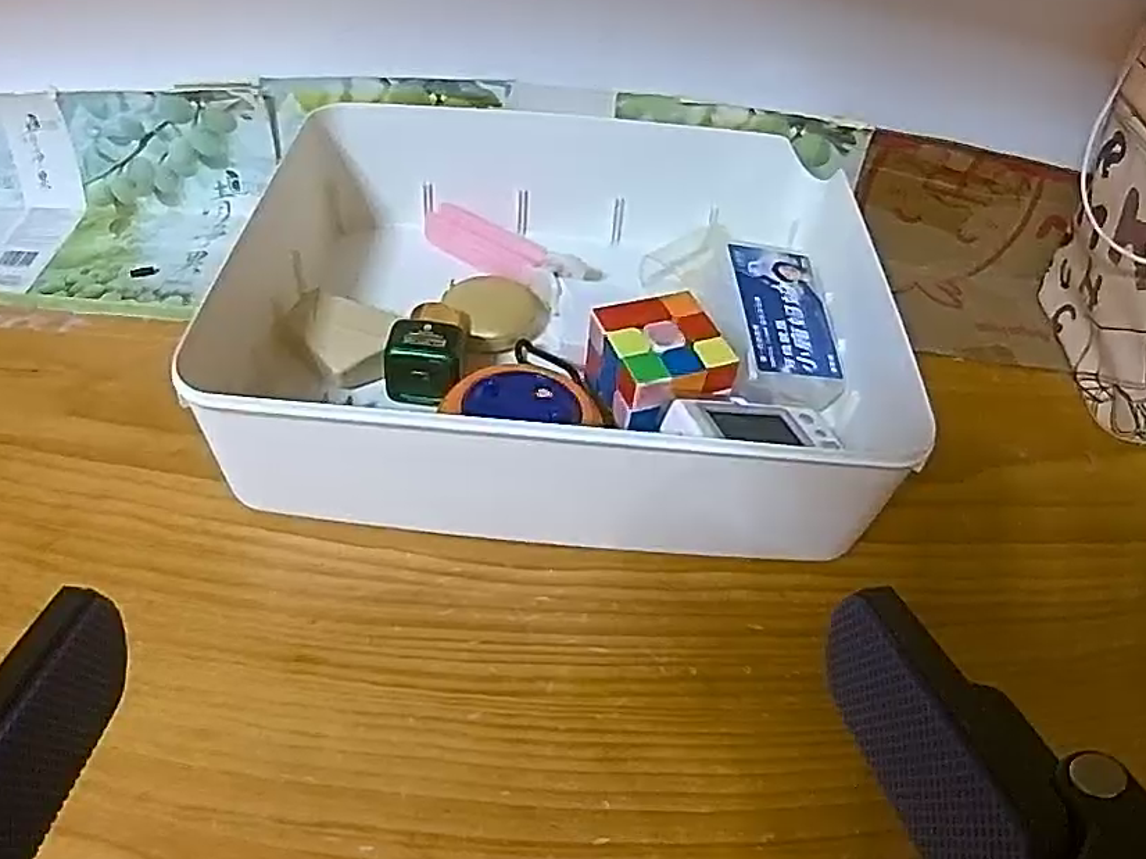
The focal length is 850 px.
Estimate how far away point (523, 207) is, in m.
0.516
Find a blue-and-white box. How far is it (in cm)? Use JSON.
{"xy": [792, 307], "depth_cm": 41.3}
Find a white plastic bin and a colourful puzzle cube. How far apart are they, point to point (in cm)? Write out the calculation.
White plastic bin: at (536, 494), depth ≈ 33.8 cm
Colourful puzzle cube: at (663, 358), depth ≈ 37.7 cm
Difference in the image plane ≈ 8.1 cm
Depth difference = 37.7 − 33.8 = 3.9 cm
Distance = √(difference in the image plane² + depth difference²) = √(8.1² + 3.9²) = 9.0 cm
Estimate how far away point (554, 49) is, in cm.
45.4
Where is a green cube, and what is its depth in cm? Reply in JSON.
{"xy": [421, 362], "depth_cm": 40.6}
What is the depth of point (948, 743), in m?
0.073
